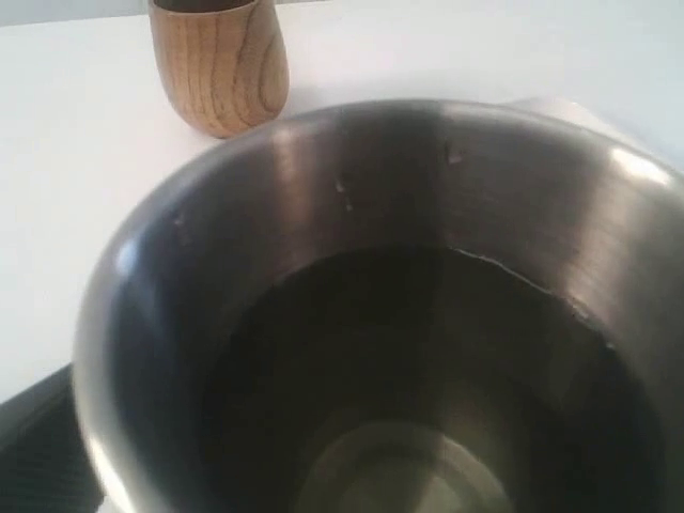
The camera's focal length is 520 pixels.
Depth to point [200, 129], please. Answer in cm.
32.3 cm
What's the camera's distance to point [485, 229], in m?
0.110 m
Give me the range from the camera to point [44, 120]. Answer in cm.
37.4 cm
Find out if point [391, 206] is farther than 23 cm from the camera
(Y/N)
N
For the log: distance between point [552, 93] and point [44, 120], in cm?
36.0 cm
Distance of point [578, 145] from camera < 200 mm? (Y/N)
Y
